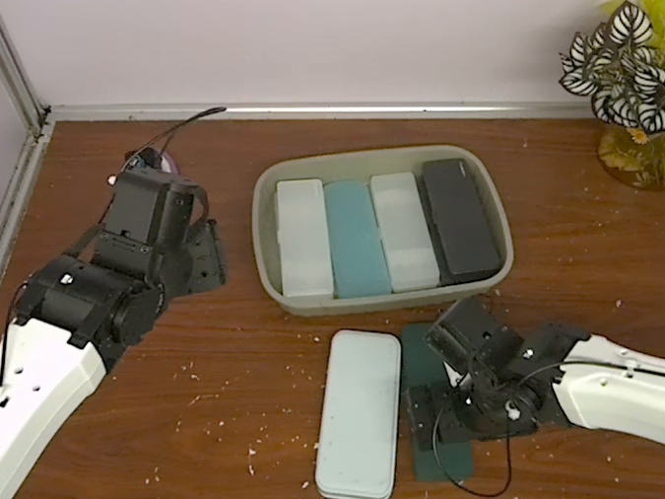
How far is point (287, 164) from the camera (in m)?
1.09
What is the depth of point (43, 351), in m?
0.49
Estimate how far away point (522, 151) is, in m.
1.19
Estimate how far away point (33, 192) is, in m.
1.14
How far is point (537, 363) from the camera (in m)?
0.62
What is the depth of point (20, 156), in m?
1.25
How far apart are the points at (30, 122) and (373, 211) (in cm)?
63.3
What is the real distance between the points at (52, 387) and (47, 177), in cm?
76.0
